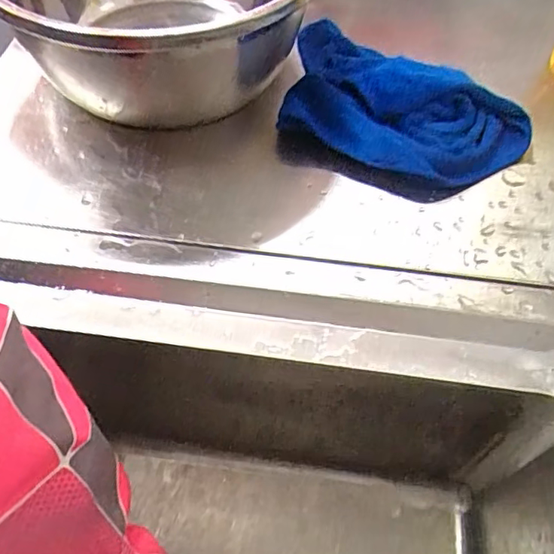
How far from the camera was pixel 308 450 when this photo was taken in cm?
49.5

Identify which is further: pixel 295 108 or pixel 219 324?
pixel 295 108

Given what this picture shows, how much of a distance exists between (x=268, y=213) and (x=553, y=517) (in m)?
0.28

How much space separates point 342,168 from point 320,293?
12.6 centimetres

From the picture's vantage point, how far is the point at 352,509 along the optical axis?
0.52 metres

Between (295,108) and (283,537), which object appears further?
(283,537)

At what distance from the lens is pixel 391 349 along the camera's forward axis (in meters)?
0.36

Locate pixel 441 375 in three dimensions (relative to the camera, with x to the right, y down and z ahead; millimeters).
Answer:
(103, 61, 351)

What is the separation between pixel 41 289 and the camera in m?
0.38

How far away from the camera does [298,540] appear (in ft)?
1.66

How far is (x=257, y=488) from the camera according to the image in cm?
52.2

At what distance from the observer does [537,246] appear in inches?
15.98

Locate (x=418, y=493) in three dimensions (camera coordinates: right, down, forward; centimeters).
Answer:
(13.0, 19.9, 51.7)

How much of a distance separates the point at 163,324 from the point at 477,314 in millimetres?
206

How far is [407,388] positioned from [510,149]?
8.64 inches

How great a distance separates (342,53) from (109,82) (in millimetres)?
196

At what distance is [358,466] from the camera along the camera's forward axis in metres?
0.51

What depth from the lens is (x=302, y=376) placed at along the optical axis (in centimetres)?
37.8

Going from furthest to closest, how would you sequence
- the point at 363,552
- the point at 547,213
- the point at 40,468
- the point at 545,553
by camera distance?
the point at 363,552 > the point at 547,213 > the point at 545,553 > the point at 40,468

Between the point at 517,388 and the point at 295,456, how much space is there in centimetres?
23.0

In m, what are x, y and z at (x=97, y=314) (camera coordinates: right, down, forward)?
(-0.118, 0.025, 0.371)

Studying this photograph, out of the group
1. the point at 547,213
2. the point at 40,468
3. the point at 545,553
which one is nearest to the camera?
the point at 40,468
